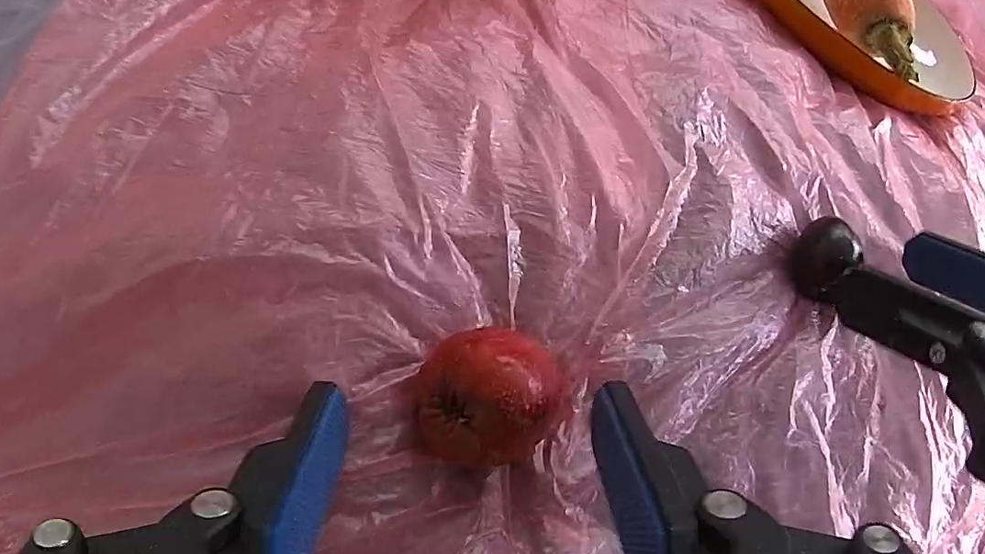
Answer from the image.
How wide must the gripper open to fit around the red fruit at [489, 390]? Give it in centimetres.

It measures about 3.3 centimetres.

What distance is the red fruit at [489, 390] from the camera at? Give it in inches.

I'd estimate 4.6 inches.

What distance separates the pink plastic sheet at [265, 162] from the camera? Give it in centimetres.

Its depth is about 14.1 centimetres.

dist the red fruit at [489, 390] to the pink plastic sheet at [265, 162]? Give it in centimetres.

I get 8.2 centimetres.

